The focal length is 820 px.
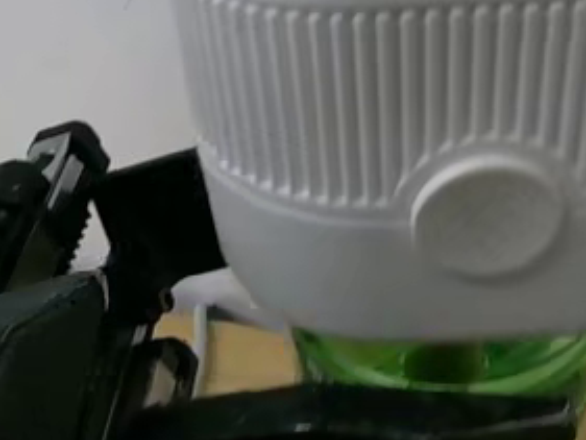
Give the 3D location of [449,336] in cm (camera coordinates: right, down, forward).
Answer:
(1.6, 1.2, 8.2)

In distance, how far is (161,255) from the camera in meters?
0.153

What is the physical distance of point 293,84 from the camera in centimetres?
6.7

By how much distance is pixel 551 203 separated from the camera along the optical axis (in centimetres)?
6.9

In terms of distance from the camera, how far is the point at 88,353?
0.306 ft

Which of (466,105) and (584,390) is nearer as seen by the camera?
(466,105)

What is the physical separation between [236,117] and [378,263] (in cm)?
1.9

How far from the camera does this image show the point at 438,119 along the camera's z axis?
6.6 cm

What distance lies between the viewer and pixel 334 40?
0.208 feet

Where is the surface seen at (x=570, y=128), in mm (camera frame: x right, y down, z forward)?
(23, -7, 66)

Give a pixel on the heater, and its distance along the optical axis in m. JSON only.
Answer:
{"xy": [466, 63], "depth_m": 0.063}

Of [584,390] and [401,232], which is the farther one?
[584,390]

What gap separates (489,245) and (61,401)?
46 mm

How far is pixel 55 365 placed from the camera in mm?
84

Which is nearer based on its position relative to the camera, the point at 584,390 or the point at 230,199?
the point at 230,199

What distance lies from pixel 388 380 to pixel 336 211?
0.034m

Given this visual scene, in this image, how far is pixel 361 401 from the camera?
95 millimetres

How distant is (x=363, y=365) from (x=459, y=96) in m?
0.044
